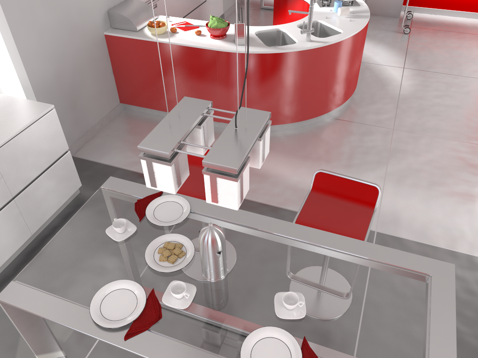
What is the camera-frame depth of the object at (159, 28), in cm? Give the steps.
Opposite edges: (147, 26), (167, 26)
Real size parallel to the image plane ≈ 19.5 cm
Apparent size = 167 - 147 = 20 px
Focal length ≈ 410 px
Distance from the camera = focal length · real size / apparent size = 410 · 19.5 / 20 = 399.8 cm
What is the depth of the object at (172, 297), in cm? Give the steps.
Opposite edges: (165, 291), (193, 298)
Real size parallel to the image plane ≈ 11.5 cm
Apparent size = √((193 - 165)² + (298 - 291)²) = 29 px
Distance from the camera = focal length · real size / apparent size = 410 · 11.5 / 29 = 162.6 cm
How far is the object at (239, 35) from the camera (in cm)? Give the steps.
Opposite edges: (239, 23), (240, 45)
Real size parallel to the image plane ≈ 20.1 cm
Apparent size = √((240 - 239)² + (45 - 23)²) = 22 px
Distance from the camera = focal length · real size / apparent size = 410 · 20.1 / 22 = 374.6 cm
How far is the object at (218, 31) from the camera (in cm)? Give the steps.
Opposite edges: (205, 26), (229, 26)
Real size parallel to the image plane ≈ 22.6 cm
Apparent size = 229 - 205 = 24 px
Distance from the camera = focal length · real size / apparent size = 410 · 22.6 / 24 = 386.1 cm
